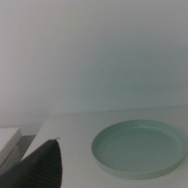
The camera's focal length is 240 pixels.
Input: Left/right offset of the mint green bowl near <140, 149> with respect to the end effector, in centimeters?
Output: 2.5 cm right.
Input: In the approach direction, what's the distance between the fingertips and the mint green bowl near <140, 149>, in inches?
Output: 11.6 in.
